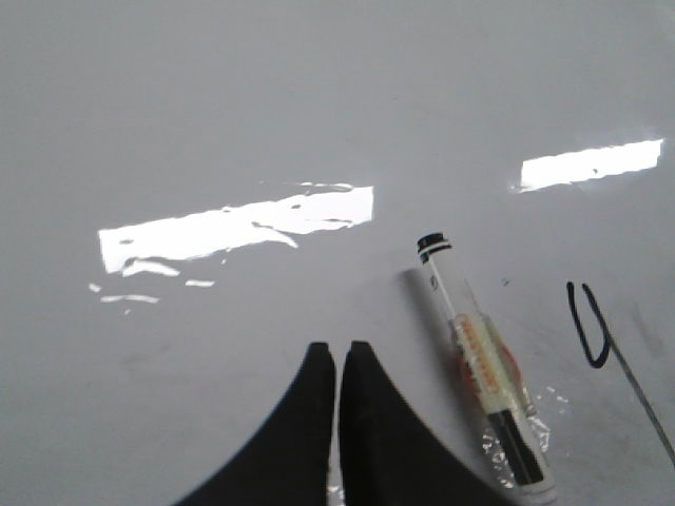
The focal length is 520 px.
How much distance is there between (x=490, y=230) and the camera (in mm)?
287

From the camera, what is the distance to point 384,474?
6.7 cm

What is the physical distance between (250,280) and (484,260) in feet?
0.411

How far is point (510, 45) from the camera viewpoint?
361 millimetres

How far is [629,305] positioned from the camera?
0.974 feet

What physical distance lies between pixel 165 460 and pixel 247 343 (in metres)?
0.052

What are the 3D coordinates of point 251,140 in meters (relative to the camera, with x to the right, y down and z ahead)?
(-0.044, -0.046, 0.262)

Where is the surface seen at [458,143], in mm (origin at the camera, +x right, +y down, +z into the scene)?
(70, -52, 306)

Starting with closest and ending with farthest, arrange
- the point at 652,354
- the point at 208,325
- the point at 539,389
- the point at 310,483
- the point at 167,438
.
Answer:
the point at 310,483, the point at 167,438, the point at 208,325, the point at 539,389, the point at 652,354

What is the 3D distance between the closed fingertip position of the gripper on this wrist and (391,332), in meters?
0.128

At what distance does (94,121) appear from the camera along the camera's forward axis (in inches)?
9.48

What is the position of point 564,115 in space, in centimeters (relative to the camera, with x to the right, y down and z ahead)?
(15.1, -7.7, 34.8)

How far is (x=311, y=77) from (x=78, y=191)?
13.7 cm

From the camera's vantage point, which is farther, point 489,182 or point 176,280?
point 489,182

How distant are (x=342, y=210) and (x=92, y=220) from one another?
0.113 meters

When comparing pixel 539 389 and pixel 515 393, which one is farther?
pixel 539 389

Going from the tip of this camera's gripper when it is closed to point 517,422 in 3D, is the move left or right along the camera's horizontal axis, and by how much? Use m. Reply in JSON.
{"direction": "right", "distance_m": 0.076}

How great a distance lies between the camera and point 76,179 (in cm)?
22.7

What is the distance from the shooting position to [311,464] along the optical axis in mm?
70

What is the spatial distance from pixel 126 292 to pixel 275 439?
0.517 ft

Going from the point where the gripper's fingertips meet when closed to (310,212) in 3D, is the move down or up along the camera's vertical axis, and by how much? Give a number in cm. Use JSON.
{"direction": "up", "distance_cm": 4.3}

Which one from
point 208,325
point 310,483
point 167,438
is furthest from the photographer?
point 208,325

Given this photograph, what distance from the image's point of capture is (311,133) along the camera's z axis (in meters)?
0.276

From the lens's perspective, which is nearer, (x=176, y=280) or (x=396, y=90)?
(x=176, y=280)

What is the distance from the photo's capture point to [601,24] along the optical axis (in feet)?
1.357

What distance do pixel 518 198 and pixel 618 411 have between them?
0.122 metres

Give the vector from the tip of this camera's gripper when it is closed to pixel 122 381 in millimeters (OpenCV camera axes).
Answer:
(-81, 24, 82)
